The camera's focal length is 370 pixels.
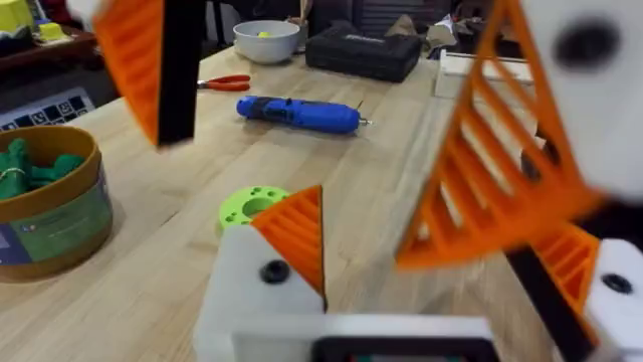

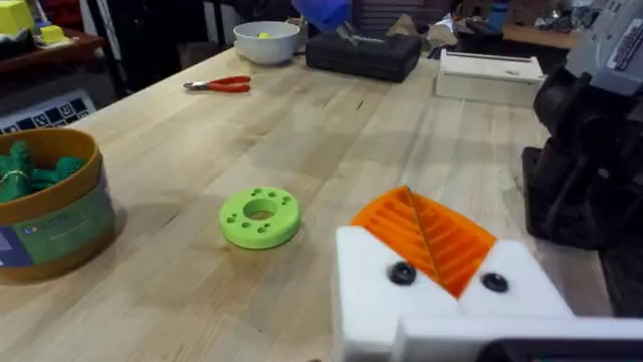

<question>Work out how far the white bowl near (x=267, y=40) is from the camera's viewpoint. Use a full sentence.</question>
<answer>The camera is separated from the white bowl near (x=267, y=40) by 78.3 cm.</answer>
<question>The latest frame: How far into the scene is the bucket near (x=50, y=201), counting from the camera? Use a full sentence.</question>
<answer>The bucket near (x=50, y=201) appears at a camera distance of 30.9 cm.</answer>
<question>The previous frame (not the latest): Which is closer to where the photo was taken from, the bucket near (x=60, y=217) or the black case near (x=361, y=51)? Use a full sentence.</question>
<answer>Comparing the bucket near (x=60, y=217) and the black case near (x=361, y=51), the smaller distance from the camera belongs to the bucket.</answer>
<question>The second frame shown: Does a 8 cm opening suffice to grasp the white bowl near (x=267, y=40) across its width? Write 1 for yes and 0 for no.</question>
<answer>0</answer>
